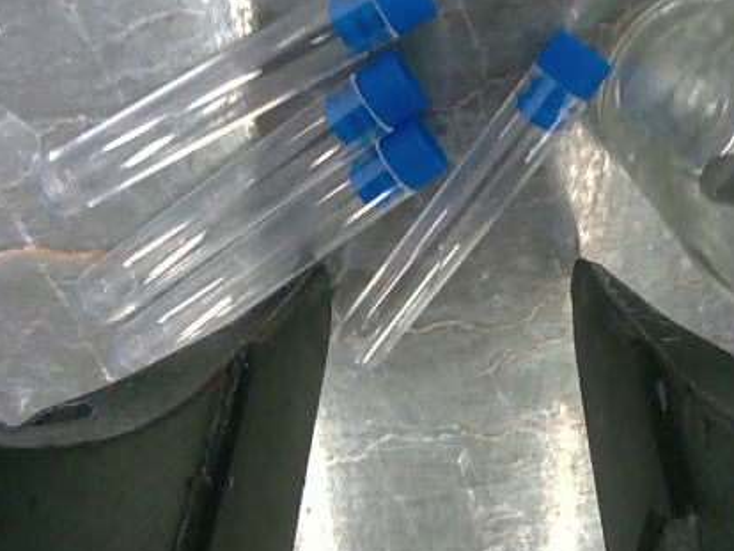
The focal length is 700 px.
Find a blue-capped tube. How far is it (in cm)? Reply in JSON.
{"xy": [566, 77], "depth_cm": 13.0}
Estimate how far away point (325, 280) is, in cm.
14.5
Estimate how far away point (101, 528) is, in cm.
5.6
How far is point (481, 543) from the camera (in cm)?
18.5
